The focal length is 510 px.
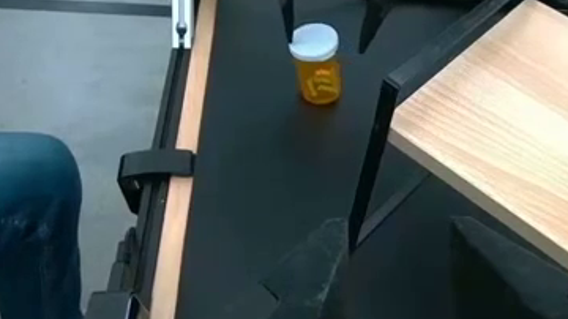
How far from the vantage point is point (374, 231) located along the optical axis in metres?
0.417

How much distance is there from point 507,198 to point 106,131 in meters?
1.451

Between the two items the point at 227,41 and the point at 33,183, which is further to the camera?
the point at 33,183

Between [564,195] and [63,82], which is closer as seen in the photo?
[564,195]

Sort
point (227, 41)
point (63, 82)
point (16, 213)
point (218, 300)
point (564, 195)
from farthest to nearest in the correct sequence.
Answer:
point (63, 82)
point (16, 213)
point (227, 41)
point (218, 300)
point (564, 195)

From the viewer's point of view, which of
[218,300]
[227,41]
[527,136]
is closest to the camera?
[527,136]

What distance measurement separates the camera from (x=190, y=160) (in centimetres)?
45.0

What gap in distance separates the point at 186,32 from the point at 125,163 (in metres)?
0.172

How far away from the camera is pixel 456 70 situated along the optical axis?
0.323m

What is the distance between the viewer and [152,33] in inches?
72.90

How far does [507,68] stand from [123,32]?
5.648ft

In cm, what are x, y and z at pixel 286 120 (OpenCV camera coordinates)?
(0.4, -3.7, 48.8)

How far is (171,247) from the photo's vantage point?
0.405 meters

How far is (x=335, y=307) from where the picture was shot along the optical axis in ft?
0.273

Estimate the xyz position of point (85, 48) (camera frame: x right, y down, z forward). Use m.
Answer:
(-0.656, -0.374, 1.798)

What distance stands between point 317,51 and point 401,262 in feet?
0.643

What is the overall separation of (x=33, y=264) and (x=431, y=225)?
0.596 m

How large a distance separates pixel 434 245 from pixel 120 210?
1127 mm

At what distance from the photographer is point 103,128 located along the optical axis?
5.161 ft

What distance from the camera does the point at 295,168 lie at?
455mm

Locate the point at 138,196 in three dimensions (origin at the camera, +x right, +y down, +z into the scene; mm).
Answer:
(-121, 31, 449)

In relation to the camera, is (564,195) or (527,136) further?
(527,136)

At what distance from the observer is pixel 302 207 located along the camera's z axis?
42.9 cm
